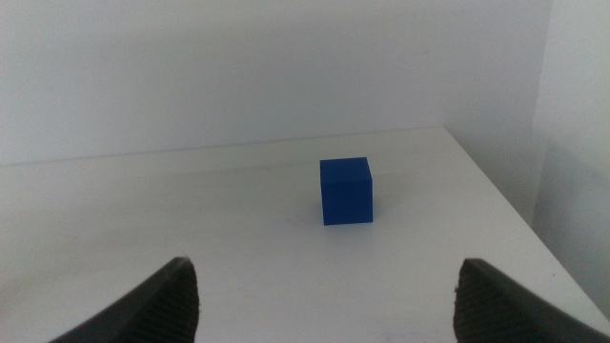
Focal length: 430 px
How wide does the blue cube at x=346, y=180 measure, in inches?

About 2.0 in.

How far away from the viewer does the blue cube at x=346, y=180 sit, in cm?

About 42.9 cm.

